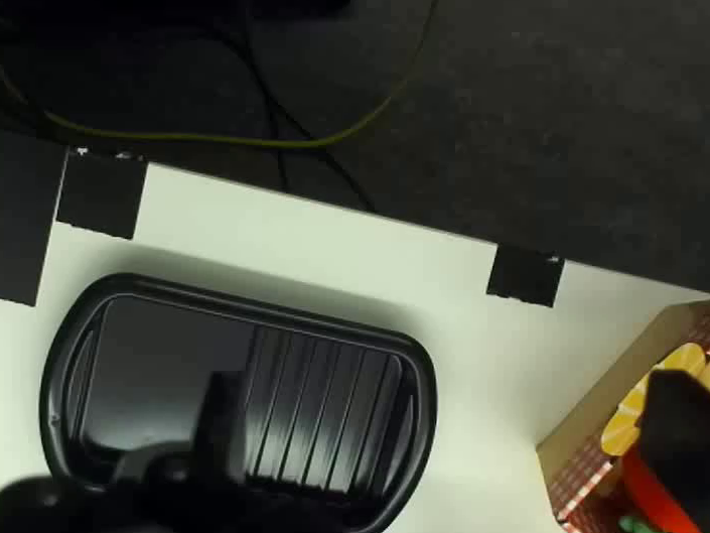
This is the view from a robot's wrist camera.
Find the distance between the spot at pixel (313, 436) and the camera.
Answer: I'd say 20.1 in.
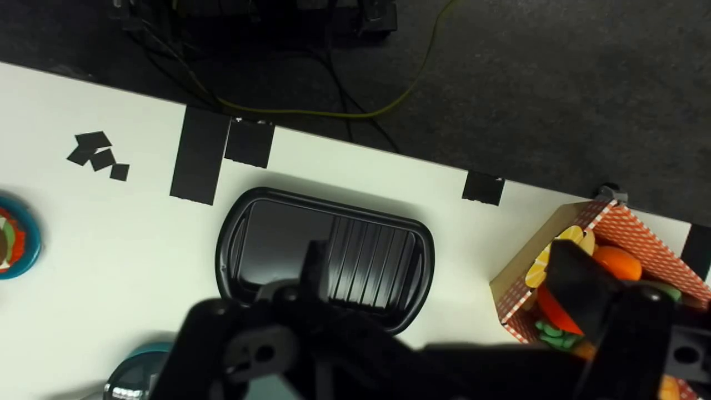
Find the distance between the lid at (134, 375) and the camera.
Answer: I'd say 19.1 in.
